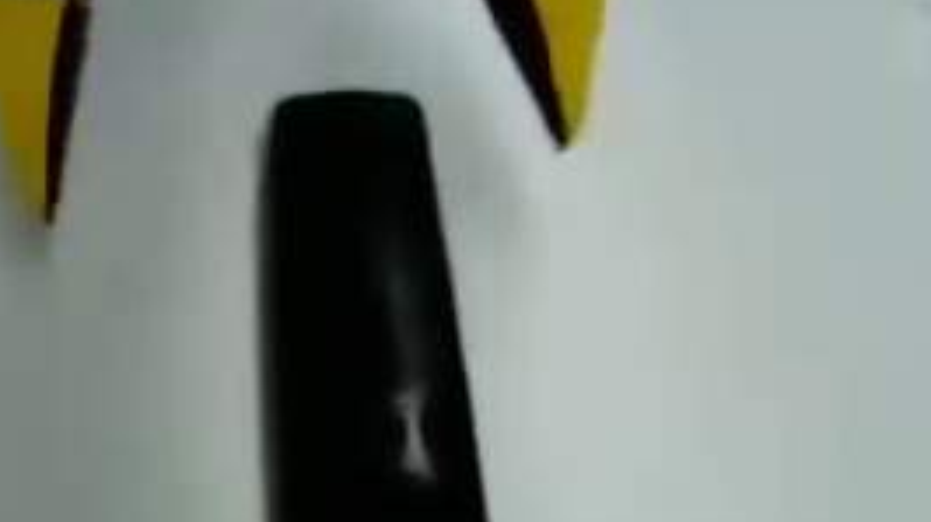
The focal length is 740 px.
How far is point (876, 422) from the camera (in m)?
0.156
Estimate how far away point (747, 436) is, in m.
0.152
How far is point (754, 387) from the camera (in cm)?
15.8
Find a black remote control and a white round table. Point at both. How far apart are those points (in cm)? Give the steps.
Black remote control: pixel (383, 436), depth ≈ 13.1 cm
White round table: pixel (908, 299), depth ≈ 17.4 cm
Offset in the image plane ≈ 15.2 cm
Depth offset = 17.4 − 13.1 = 4.3 cm
Distance = √(offset in the image plane² + depth offset²) = √(15.2² + 4.3²) = 15.8 cm
